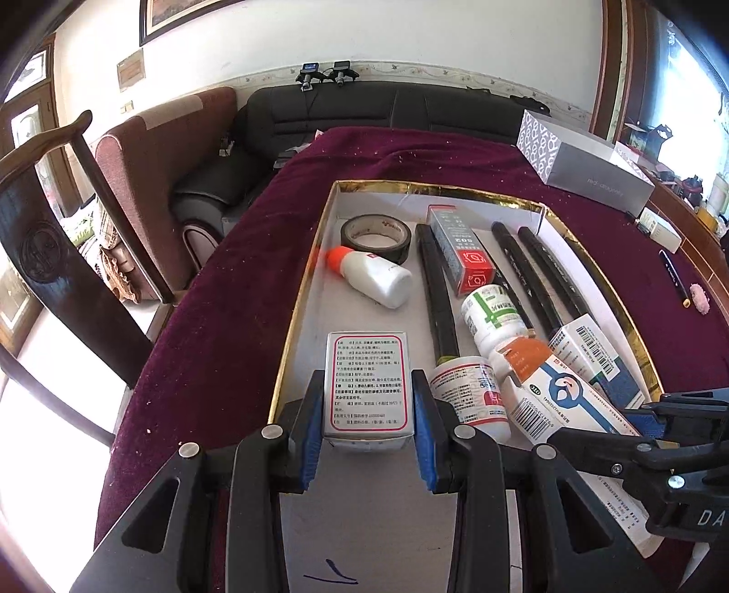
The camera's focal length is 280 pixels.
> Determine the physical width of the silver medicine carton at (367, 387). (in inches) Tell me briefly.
The silver medicine carton at (367, 387) is roughly 1.3 in across.
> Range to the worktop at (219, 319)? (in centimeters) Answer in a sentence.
From the lens, the worktop at (219, 319) is about 17.5 cm away.
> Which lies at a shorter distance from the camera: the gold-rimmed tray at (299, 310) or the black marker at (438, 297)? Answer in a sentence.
Of the gold-rimmed tray at (299, 310) and the black marker at (438, 297), the shallower in depth is the gold-rimmed tray.
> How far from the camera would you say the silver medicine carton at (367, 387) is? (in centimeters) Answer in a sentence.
The camera sees the silver medicine carton at (367, 387) at a depth of 10.1 cm.
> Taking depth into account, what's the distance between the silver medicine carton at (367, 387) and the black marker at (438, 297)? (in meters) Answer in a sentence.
Going straight from the silver medicine carton at (367, 387) to the black marker at (438, 297) covers 0.100 m.
